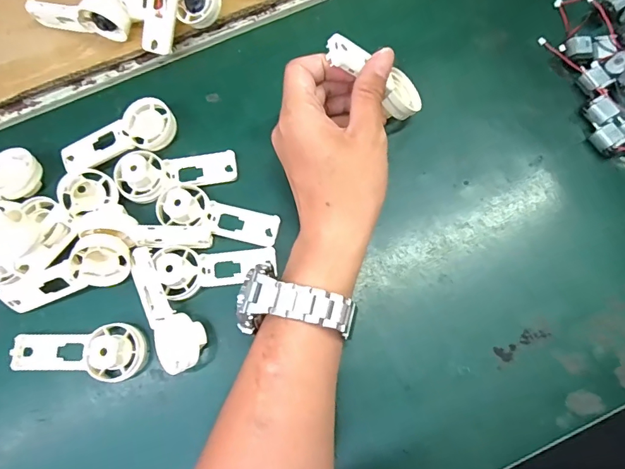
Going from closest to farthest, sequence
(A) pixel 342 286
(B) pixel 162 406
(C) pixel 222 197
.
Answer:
(A) pixel 342 286, (B) pixel 162 406, (C) pixel 222 197

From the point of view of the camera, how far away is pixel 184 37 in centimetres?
37.4

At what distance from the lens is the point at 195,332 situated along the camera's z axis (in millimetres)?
291

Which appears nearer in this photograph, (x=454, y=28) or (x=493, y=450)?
(x=493, y=450)

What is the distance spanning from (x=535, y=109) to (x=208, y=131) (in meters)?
0.28

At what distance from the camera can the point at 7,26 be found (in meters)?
0.38

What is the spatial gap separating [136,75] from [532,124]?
0.34 m

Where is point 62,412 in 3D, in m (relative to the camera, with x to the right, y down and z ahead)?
(-0.177, 0.126, 0.298)

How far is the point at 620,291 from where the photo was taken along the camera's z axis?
0.32 meters

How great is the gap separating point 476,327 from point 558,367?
0.202 feet

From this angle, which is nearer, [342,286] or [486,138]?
[342,286]

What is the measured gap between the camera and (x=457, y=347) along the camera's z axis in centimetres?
31.2

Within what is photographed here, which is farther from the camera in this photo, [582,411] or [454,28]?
[454,28]

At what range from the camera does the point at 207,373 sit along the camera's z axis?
1.013 feet

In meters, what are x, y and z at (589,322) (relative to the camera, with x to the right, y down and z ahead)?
(0.203, 0.064, 0.317)

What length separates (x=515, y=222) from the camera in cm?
33.4

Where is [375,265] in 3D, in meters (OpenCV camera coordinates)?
(0.048, 0.024, 0.326)

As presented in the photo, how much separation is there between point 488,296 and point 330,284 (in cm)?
13.4

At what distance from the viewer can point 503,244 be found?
330 millimetres

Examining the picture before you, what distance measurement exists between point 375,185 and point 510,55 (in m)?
0.20

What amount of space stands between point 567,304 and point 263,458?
24.4 centimetres

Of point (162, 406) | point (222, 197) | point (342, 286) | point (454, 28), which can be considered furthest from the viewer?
point (454, 28)

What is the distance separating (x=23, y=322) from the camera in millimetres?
316
